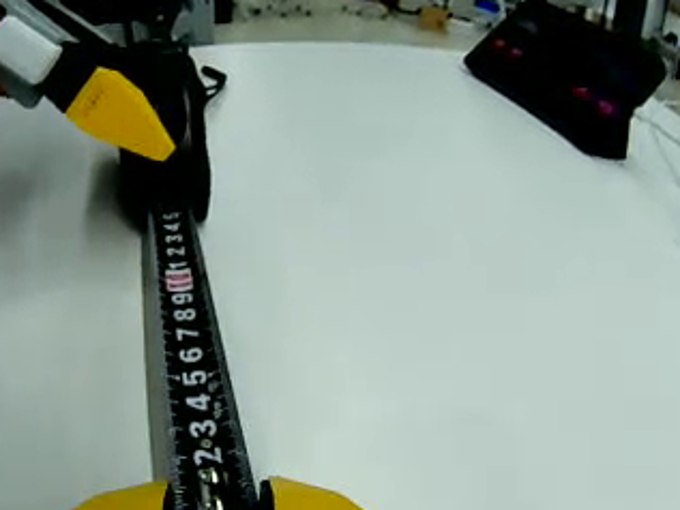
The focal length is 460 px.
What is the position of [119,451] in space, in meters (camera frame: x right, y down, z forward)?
(-0.071, 0.067, 0.129)

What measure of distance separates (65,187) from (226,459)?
0.228m

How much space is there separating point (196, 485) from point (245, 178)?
20.6 cm

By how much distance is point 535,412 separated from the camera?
0.165 m

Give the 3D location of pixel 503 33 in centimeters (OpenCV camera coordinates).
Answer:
(22.4, -27.3, 50.7)

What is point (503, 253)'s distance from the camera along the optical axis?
0.792 feet

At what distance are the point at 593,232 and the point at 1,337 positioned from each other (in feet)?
1.125

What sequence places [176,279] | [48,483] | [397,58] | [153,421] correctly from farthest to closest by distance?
1. [397,58]
2. [176,279]
3. [153,421]
4. [48,483]

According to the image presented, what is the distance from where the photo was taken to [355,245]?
0.233 m

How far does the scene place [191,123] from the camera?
0.695 ft

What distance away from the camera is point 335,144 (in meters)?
0.323

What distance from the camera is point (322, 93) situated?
402mm

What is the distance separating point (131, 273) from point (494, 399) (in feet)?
0.564

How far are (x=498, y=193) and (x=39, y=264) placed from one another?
282 mm

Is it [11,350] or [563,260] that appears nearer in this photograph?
[11,350]

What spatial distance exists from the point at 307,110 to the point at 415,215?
161mm

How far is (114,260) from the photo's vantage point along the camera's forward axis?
0.205 meters

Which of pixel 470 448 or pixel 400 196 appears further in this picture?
pixel 400 196

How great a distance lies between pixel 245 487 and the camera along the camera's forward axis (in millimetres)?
106

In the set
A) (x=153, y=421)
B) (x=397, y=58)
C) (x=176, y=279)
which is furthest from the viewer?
(x=397, y=58)

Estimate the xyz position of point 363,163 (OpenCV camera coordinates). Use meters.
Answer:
(0.017, -0.061, 0.304)

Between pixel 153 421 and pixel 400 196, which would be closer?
pixel 153 421

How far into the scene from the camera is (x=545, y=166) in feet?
1.126
